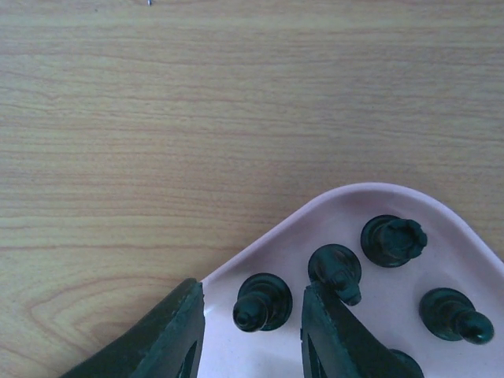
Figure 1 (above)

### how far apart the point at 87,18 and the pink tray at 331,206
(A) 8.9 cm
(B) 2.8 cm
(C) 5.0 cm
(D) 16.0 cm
D

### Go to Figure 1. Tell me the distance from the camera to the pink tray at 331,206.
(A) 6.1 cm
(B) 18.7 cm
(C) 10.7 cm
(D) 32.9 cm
C

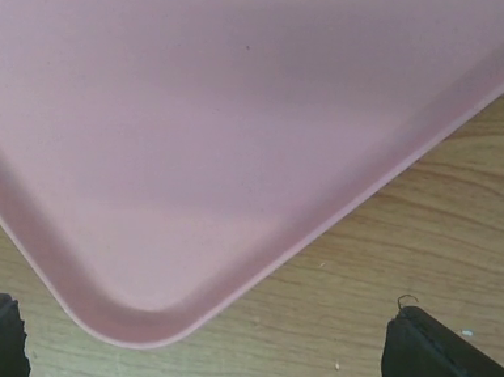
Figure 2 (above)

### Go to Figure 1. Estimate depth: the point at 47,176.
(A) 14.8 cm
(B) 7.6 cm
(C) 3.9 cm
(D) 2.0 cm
A

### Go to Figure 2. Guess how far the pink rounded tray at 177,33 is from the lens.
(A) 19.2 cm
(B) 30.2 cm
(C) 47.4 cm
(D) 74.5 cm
A

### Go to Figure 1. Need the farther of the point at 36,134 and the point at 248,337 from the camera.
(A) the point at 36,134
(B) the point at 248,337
A

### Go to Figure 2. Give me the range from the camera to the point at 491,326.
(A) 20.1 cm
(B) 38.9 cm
A

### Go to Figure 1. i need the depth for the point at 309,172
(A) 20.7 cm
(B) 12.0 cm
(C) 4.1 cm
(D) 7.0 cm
B

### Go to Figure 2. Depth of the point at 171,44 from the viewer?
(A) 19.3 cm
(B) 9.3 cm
A

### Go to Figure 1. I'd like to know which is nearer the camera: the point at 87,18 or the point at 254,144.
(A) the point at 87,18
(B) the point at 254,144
B

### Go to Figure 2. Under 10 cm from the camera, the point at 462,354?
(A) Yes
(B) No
A

